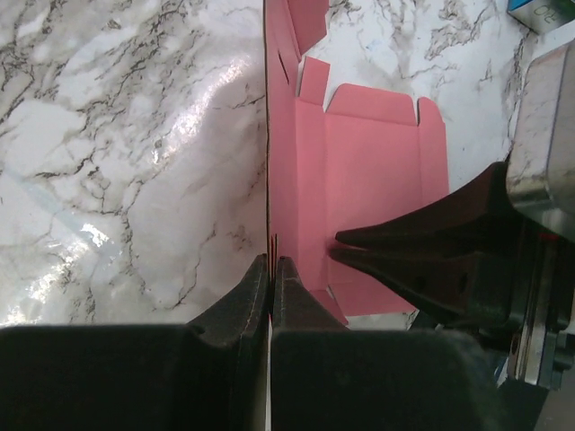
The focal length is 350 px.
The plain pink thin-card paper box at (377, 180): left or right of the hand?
Right.
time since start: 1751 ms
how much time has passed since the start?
1751 ms
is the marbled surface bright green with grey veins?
no, it's white with grey veins.
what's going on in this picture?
black robot grippers are handling a partly folded pink card box on a marbled white and grey surface.
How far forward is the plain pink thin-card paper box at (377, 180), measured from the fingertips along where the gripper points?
0.101 m.
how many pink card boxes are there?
there's one pink card box.
